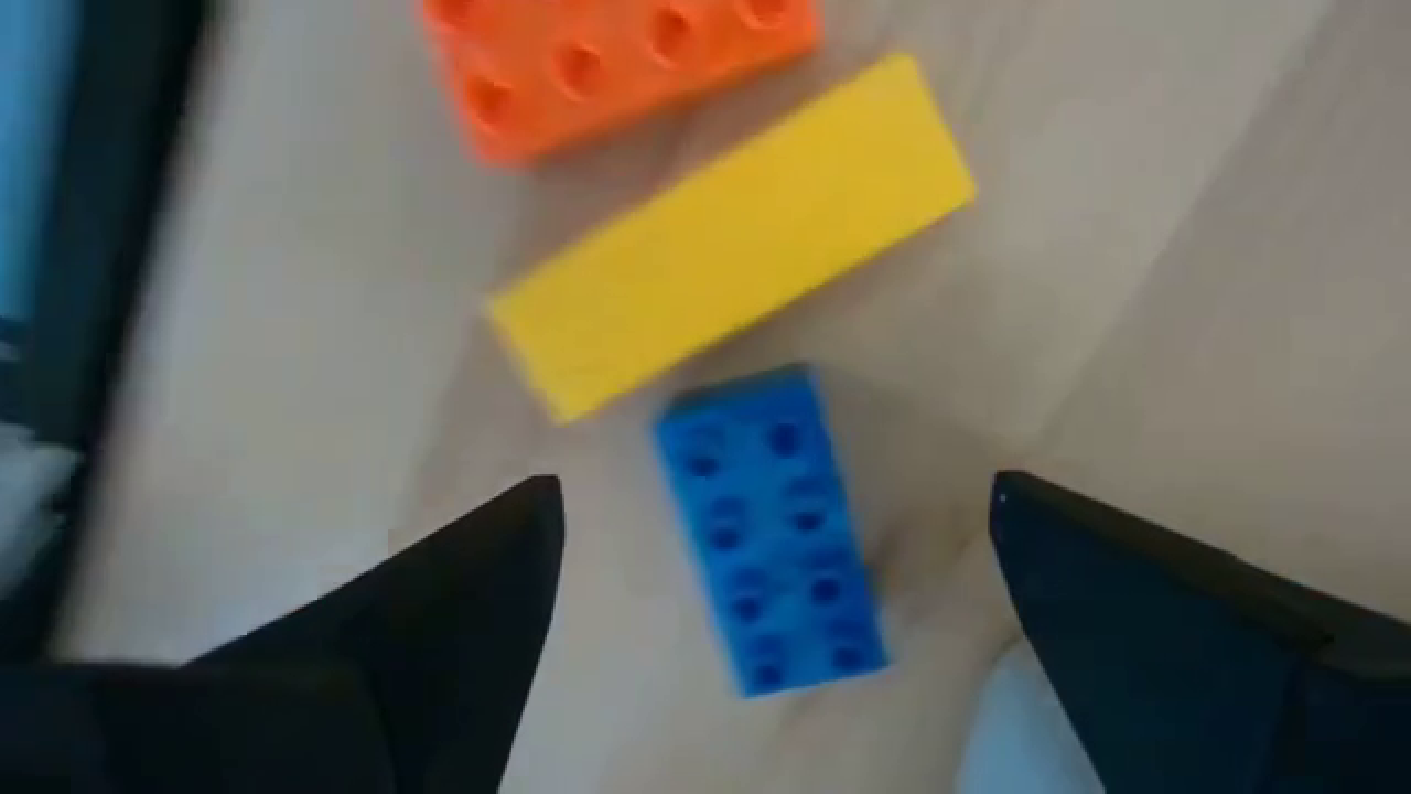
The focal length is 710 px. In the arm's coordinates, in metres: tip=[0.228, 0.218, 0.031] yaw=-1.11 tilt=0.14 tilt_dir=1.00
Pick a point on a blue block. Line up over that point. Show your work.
Blue block: at (741, 431)
Spot straight below the gripper: (769, 474)
Offset right in the image: about -0.005 m
Offset up in the image: about 0.008 m
Image right, in the arm's axes = (cos(yaw), sin(yaw)) = (cos(-1.11), sin(-1.11)) = (0.445, -0.896)
Image up, in the arm's axes = (-sin(yaw), cos(yaw)) = (0.896, 0.445)
Move = offset right * image right + offset up * image up = -0.005 * (0.445, -0.896) + 0.008 * (0.896, 0.445) = (0.005, 0.008) m
New position = tip + move = (0.228, 0.218) + (0.005, 0.008) = (0.233, 0.226) m
Distance to move = sqrt(0.005^2 + 0.008^2) = 0.009 m
Lined up to begin with (within 0.02 m)? 0.009 < 0.02, so yes
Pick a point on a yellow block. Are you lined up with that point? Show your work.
Yellow block: at (849, 175)
Spot straight below the gripper: (769, 474)
Offset right in the image: about 0.011 m
Offset up in the image: about 0.051 m
Image right, in the arm's axes = (cos(yaw), sin(yaw)) = (cos(-1.11), sin(-1.11)) = (0.445, -0.896)
Image up, in the arm's axes = (-sin(yaw), cos(yaw)) = (0.896, 0.445)
Move = offset right * image right + offset up * image up = 0.011 * (0.445, -0.896) + 0.051 * (0.896, 0.445) = (0.051, 0.013) m
New position = tip + move = (0.228, 0.218) + (0.051, 0.013) = (0.279, 0.231) m
Distance to move = sqrt(0.051^2 + 0.013^2) = 0.053 m
Lined up (within 0.02 m)? 0.053 >= 0.02, so no
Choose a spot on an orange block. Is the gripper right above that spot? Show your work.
Orange block: at (565, 67)
Spot straight below the gripper: (769, 474)
Offset right in the image: about -0.033 m
Offset up in the image: about 0.067 m
Image right, in the arm's axes = (cos(yaw), sin(yaw)) = (cos(-1.11), sin(-1.11)) = (0.445, -0.896)
Image up, in the arm's axes = (-sin(yaw), cos(yaw)) = (0.896, 0.445)
Move = offset right * image right + offset up * image up = -0.033 * (0.445, -0.896) + 0.067 * (0.896, 0.445) = (0.045, 0.059) m
New position = tip + move = (0.228, 0.218) + (0.045, 0.059) = (0.273, 0.277) m
Distance to move = sqrt(0.045^2 + 0.059^2) = 0.074 m
Lined up (within 0.02 m)? 0.074 >= 0.02, so no
